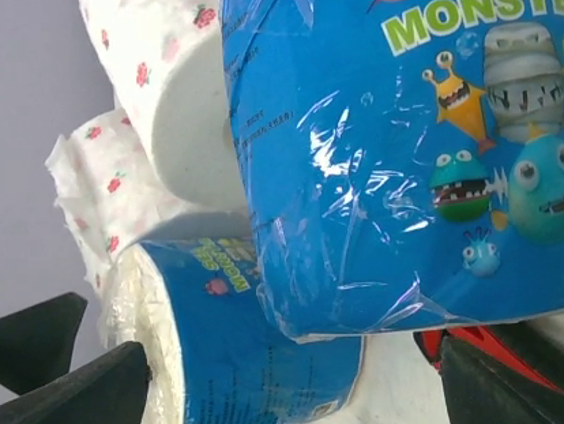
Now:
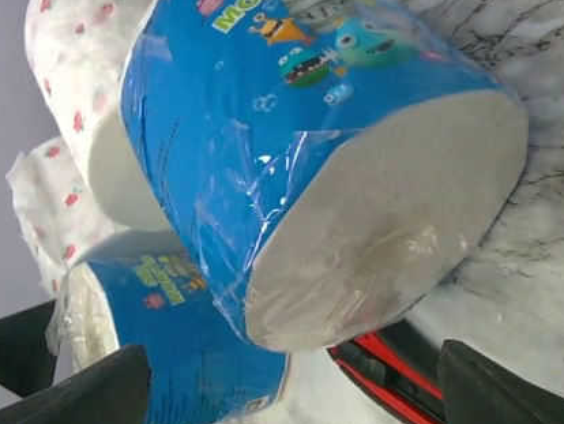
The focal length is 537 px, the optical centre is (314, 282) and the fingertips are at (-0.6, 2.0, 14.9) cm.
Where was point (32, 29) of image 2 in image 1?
out of view
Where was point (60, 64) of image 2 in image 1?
[122, 9]
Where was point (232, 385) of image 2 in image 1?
[300, 386]
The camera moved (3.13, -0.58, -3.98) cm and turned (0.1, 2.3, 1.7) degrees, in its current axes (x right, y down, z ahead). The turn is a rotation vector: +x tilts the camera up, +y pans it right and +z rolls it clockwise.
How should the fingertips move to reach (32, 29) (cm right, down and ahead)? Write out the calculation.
Match in image 1: out of view, so can't triangulate
Depth by eye ≈ 28.8 cm
Right of the camera ≈ -15.4 cm
Down from the camera ≈ -13.8 cm
Offset = (right, down, depth) − fingertips = (-15.4, -13.8, 28.8) − (-0.6, 2.0, 14.9) = (-14.8, -15.8, 13.9) cm
Between the fingers? no
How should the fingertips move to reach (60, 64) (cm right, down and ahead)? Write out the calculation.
Match in image 1: (122, 9)
Lens distortion: small
Without the rotation = (122, 9) rotated by (-0.1, -2.3, -1.7) degrees = (89, 12)
Shift in y = 12 − 64 = -52 px
Pixels from centre = 12 − 282 = -270 px
Depth = (focal length × move down − pixels from centre × move ahead) ÷ shift = (537 × (-0.58) − (-270) × (-3.98)) ÷ (-52) = (-311.46 − 1074.6) ÷ (-52) = -1386.06 ÷ (-52) = 26.7 cm
Right of the camera ≈ -12.8 cm
Down from the camera ≈ -11.0 cm
Offset = (right, down, depth) − fingertips = (-12.8, -11.0, 26.7) − (-0.6, 2.0, 14.9) = (-12.2, -13.0, 11.8) cm
Between the fingers? no
